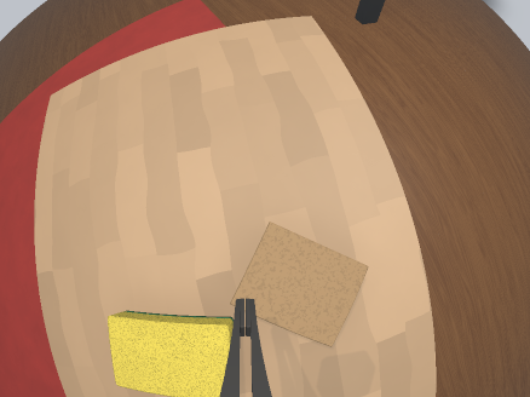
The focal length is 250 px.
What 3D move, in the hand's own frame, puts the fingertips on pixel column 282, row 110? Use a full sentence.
For the tool tip to get to pixel column 282, row 110, move it 41 mm to the right, 91 mm up and 176 mm forward.
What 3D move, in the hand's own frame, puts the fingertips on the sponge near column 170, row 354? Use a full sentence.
For the tool tip to get to the sponge near column 170, row 354, move it 62 mm to the left, 77 mm down and 6 mm forward.
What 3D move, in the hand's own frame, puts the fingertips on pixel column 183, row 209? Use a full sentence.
For the tool tip to get to pixel column 183, row 209, move it 60 mm to the left, 2 mm up and 114 mm forward.
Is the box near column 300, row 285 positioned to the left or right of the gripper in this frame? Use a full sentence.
With the gripper as reference, the box near column 300, row 285 sits to the right.
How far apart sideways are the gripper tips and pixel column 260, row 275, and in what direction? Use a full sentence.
The horizontal offset in the image from the tool tip to pixel column 260, row 275 is 12 mm to the right.
